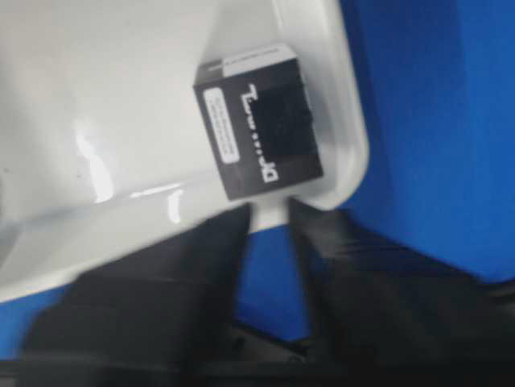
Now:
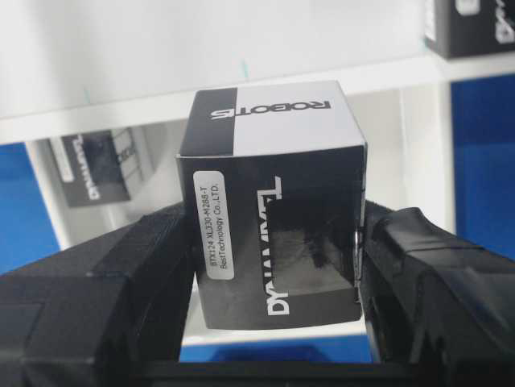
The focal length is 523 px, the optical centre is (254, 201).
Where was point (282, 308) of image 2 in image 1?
moved
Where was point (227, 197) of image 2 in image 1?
moved
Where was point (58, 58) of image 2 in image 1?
out of view
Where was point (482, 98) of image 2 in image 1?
out of view
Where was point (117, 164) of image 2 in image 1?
out of view
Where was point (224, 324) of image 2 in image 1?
moved
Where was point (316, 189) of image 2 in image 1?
moved
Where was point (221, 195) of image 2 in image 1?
moved
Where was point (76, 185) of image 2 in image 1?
out of view
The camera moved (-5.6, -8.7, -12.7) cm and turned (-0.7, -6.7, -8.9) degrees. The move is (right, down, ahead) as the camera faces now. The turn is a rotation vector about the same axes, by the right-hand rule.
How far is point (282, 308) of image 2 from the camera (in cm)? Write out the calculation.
Match in image 1: it moved, so can't triangulate
Estimated depth ≈ 15.0 cm
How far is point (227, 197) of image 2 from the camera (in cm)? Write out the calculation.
Match in image 1: it moved, so can't triangulate
Estimated depth ≈ 13.1 cm
